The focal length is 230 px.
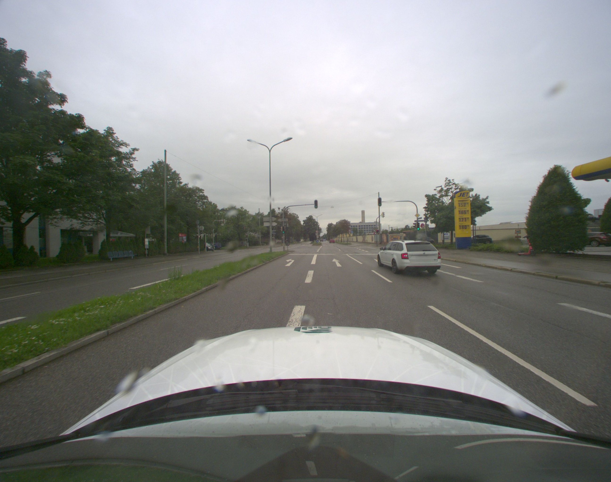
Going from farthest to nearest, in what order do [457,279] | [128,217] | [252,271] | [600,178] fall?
[128,217] > [600,178] > [252,271] > [457,279]

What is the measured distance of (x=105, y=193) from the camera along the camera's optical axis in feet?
54.4

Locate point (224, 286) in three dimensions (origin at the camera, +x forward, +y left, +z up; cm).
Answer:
(742, 279, -151)

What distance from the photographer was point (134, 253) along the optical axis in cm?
2253

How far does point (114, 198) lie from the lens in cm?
1663

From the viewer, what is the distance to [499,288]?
22.2 feet

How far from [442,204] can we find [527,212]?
461 inches

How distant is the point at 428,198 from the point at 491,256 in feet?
46.8

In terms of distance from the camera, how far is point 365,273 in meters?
10.1

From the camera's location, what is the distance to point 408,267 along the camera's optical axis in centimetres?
865

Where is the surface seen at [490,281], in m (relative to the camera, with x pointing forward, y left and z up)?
(7.84, -6.20, -1.42)

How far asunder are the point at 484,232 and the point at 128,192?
52.6 meters

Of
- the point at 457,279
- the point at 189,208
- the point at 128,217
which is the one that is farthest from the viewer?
the point at 189,208

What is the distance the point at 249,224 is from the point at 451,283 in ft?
191

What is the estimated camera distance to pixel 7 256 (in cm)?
1349

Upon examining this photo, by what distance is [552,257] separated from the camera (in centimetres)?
1288

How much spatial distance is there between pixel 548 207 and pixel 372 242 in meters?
45.0

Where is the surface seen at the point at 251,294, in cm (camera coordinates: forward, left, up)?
(634, 162, -150)

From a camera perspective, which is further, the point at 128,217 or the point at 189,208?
the point at 189,208

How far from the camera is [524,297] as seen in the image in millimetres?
5820

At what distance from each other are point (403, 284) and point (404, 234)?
37458mm

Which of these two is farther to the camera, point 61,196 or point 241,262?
point 61,196

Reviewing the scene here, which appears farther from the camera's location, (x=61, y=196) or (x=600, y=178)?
(x=61, y=196)
